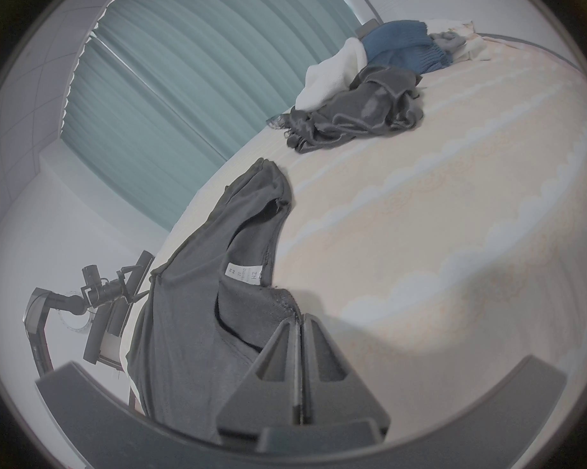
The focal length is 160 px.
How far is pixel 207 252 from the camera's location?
262 millimetres

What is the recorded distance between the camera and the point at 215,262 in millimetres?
217

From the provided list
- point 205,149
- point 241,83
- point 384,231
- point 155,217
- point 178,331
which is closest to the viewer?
point 384,231

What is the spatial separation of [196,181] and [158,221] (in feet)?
3.737

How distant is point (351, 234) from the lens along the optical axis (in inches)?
4.20

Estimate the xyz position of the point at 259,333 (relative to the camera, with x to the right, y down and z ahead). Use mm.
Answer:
(-25, 72, 108)

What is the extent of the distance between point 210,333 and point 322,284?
0.131 meters

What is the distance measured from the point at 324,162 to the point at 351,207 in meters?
0.091

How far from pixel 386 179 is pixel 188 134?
72.48 inches

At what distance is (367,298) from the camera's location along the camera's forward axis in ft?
0.254

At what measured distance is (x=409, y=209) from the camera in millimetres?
88

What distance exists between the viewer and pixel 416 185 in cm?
9.3

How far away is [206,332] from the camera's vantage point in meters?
0.147

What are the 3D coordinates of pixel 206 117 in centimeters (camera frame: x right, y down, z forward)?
(-79.3, -104.8, 118.8)

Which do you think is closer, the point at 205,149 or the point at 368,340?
the point at 368,340

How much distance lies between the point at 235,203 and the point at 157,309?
0.283m

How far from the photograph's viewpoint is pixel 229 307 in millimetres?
137

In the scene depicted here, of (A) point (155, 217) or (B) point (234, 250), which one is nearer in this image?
(B) point (234, 250)

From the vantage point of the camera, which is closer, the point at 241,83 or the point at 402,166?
the point at 402,166

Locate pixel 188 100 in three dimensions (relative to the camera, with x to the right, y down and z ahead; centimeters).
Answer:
(-93.2, -117.6, 104.6)

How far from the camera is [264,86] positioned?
103.8cm

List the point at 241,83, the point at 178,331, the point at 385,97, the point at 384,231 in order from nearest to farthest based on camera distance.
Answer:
the point at 384,231, the point at 385,97, the point at 178,331, the point at 241,83

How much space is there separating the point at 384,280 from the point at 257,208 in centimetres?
15.1
